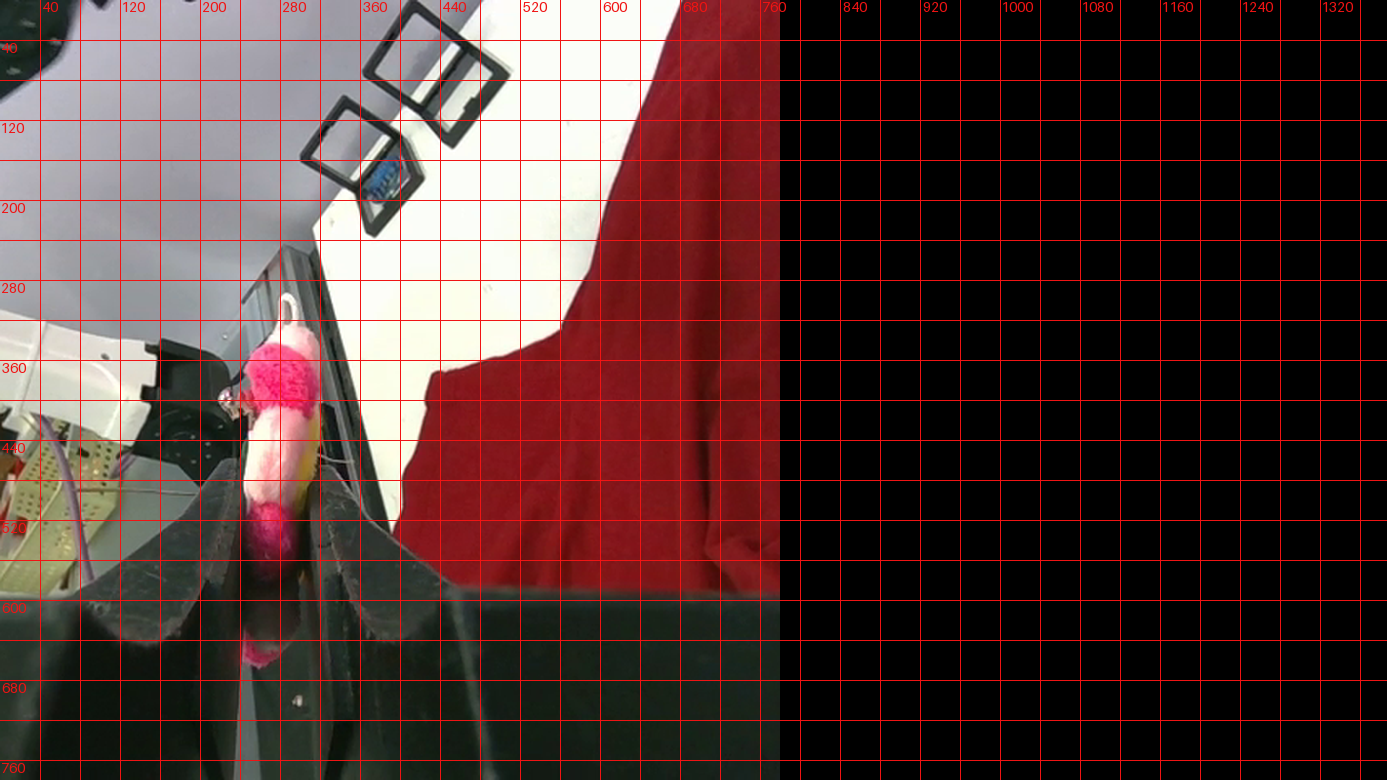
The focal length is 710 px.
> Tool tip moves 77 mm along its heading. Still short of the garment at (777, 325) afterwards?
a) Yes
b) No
a) Yes
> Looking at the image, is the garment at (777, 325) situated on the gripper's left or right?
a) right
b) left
a) right
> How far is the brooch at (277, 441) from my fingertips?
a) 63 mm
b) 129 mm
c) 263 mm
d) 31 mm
d) 31 mm
